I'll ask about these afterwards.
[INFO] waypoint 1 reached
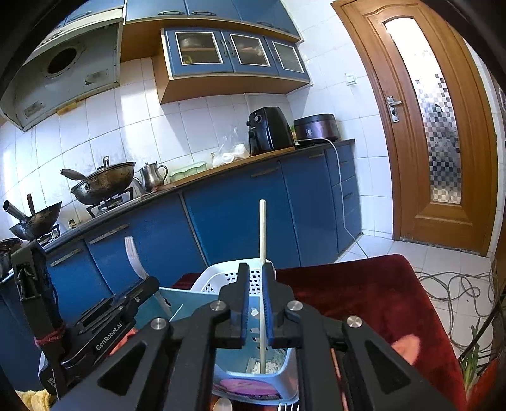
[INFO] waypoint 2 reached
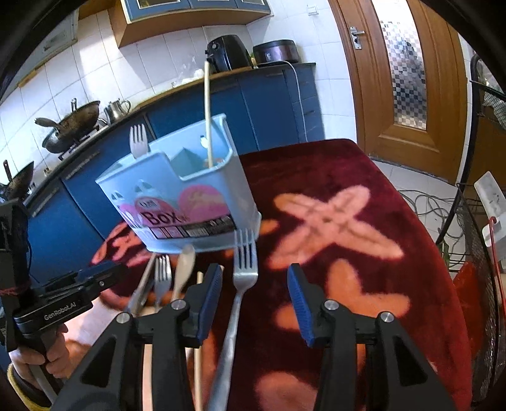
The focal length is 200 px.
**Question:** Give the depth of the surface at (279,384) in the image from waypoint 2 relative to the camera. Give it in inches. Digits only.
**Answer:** 4.0

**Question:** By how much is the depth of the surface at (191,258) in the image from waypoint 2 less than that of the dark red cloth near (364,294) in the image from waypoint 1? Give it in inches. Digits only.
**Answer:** 2.3

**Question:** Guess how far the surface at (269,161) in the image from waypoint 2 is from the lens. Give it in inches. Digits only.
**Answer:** 15.2

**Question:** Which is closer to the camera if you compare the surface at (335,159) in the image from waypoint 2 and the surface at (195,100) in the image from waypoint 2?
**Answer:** surface at (335,159) in the image from waypoint 2

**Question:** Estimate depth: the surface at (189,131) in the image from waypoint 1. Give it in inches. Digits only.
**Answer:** 42.2

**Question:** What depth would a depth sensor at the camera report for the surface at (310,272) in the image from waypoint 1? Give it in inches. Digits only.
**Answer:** 14.9

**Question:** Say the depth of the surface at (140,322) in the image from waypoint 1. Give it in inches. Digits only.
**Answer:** 7.3

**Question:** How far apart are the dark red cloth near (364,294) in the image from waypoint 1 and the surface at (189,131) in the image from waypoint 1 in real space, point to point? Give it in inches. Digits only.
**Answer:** 47.4

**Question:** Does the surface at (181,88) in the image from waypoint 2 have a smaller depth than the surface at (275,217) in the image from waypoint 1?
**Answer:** yep

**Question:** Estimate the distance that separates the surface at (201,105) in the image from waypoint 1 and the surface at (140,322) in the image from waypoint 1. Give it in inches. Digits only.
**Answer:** 50.2

